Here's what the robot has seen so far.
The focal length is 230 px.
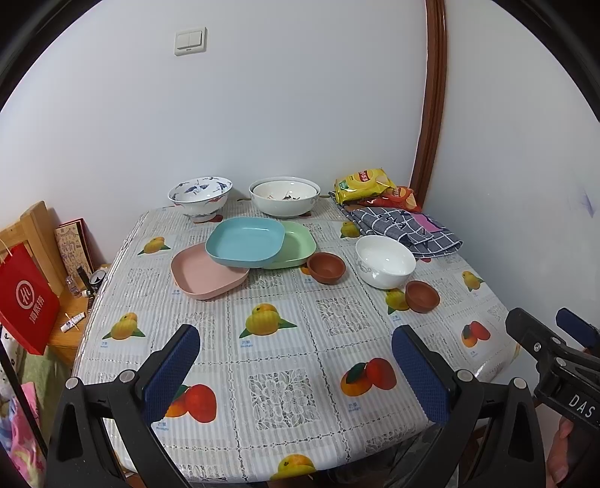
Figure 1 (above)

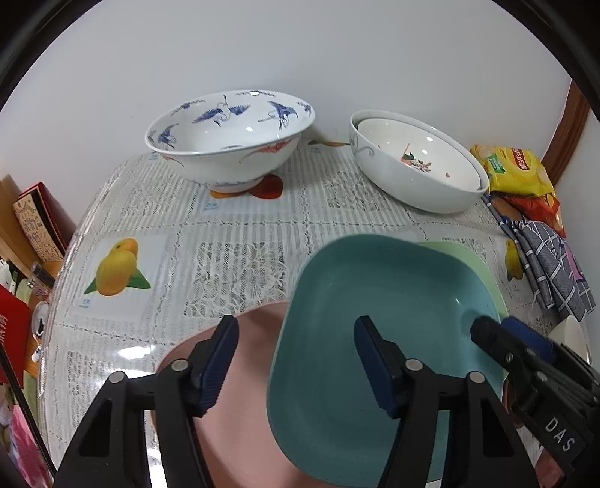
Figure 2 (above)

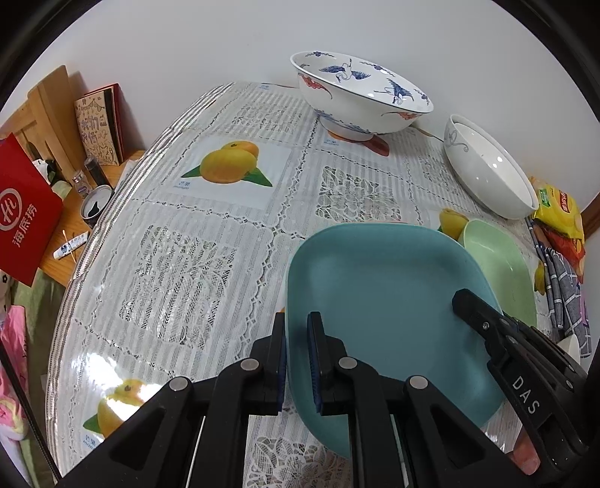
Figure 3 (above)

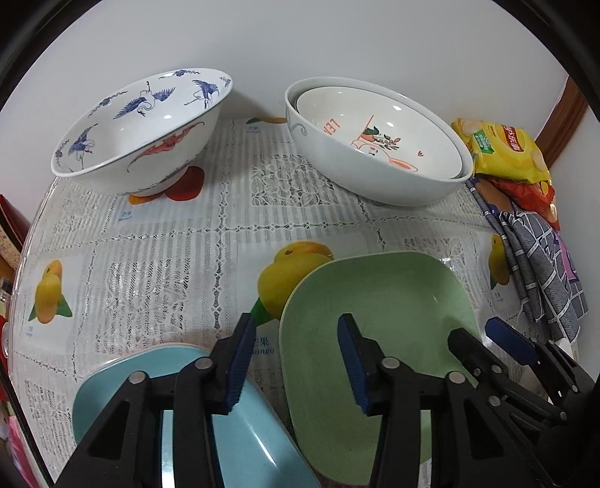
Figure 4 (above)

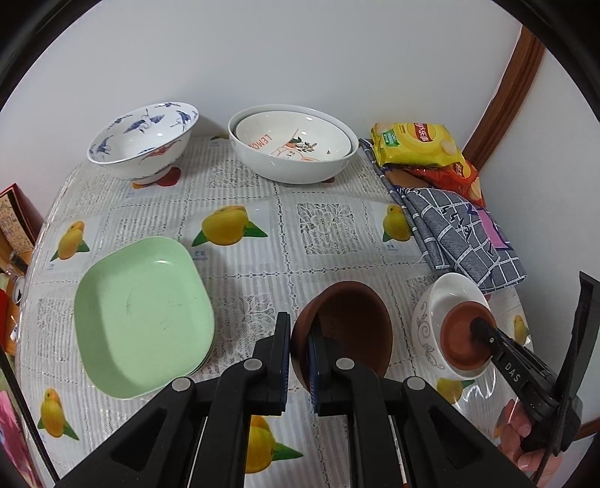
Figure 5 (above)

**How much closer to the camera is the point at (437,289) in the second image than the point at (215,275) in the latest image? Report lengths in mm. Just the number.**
101

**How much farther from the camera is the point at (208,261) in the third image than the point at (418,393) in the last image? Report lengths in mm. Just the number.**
101

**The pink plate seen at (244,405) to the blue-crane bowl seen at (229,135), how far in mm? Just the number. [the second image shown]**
302

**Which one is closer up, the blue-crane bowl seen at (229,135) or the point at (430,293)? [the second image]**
point at (430,293)

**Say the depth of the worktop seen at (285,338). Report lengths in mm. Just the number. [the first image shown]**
327

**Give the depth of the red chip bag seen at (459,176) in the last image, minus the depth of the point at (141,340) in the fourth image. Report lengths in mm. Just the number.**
238

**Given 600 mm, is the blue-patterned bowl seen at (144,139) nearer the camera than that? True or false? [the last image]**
True.

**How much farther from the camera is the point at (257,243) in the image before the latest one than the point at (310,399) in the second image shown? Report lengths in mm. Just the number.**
68

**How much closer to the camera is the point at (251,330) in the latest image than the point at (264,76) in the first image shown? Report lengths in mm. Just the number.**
281

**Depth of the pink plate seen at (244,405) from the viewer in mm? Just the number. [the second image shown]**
128

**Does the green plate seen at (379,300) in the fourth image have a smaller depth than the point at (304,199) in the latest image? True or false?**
True.

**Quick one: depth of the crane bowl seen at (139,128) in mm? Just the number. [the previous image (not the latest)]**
187

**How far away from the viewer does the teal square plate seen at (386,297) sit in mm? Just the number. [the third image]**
149

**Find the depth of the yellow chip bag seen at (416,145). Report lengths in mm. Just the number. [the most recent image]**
344

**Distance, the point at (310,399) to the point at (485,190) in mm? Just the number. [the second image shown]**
266

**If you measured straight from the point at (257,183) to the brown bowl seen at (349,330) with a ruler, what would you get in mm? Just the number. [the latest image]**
254

